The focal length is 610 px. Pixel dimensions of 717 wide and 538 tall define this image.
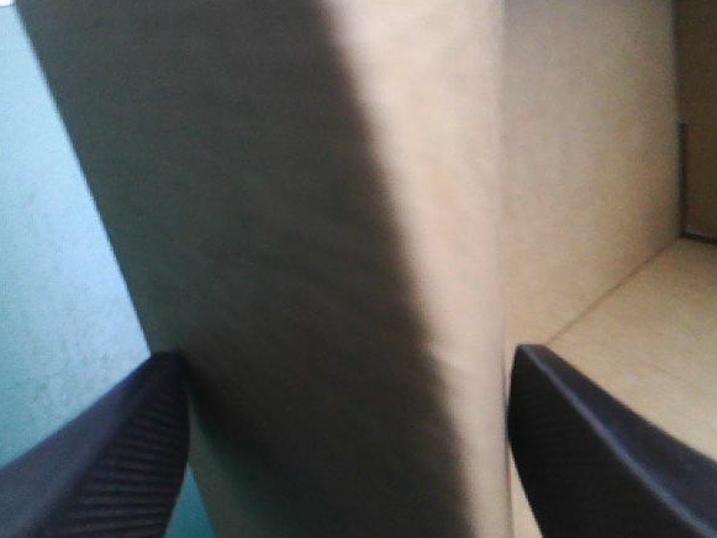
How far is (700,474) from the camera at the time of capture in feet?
0.253

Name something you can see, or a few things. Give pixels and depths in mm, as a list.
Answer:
- folded-in wall panel (325, 214): 76 mm

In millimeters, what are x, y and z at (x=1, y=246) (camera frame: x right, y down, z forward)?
(-246, -16, 418)

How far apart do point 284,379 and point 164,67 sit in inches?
2.02

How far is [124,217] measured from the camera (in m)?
0.110

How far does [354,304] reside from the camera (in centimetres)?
8.1

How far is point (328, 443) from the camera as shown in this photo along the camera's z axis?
0.330 feet

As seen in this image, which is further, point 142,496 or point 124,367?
point 124,367

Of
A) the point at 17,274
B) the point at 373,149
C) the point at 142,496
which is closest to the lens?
the point at 373,149

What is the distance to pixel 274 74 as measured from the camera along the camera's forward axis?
71 millimetres

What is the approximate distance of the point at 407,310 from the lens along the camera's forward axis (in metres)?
0.077

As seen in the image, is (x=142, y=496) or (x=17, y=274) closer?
(x=142, y=496)

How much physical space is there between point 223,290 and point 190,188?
0.059ft

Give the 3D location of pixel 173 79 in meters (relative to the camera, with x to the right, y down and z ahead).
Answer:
(-0.025, -0.026, 0.082)

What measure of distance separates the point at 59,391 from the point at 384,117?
40.9 cm

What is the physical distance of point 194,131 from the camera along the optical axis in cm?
8.5

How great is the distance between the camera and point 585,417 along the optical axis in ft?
0.298

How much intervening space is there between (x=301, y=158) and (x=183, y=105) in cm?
2.2
